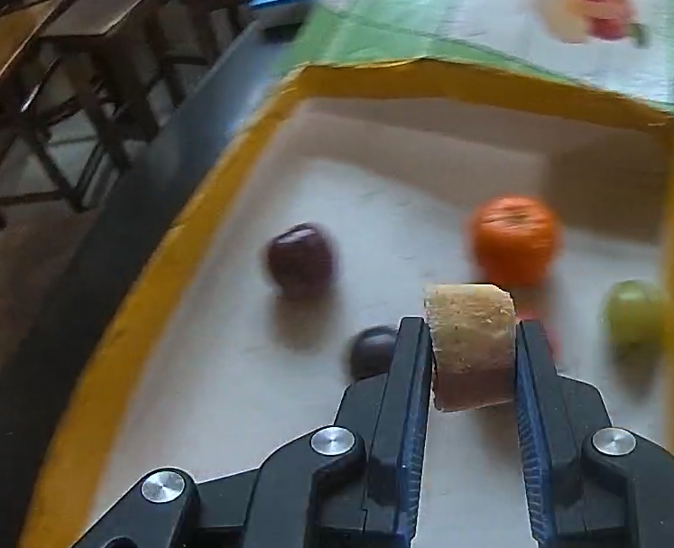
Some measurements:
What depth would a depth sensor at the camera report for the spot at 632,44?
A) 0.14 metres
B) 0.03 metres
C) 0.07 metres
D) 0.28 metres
D
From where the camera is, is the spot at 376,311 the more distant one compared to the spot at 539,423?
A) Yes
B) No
A
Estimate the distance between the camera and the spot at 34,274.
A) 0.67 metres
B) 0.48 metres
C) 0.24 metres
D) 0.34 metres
A
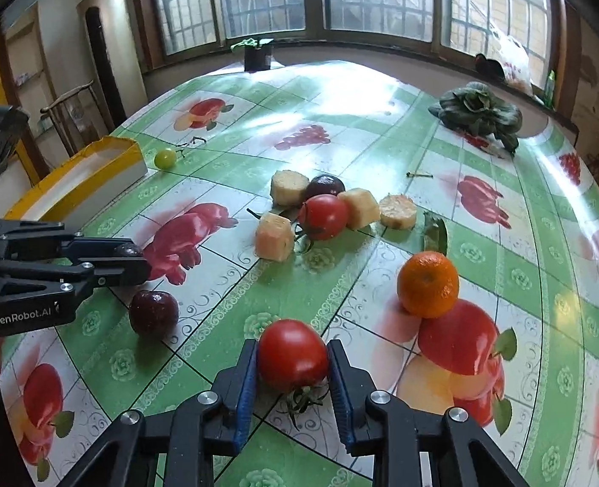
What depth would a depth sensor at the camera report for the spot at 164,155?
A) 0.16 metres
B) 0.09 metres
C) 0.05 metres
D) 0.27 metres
D
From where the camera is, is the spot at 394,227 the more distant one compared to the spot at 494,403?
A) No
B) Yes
B
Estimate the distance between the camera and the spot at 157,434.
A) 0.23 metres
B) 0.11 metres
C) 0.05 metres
C
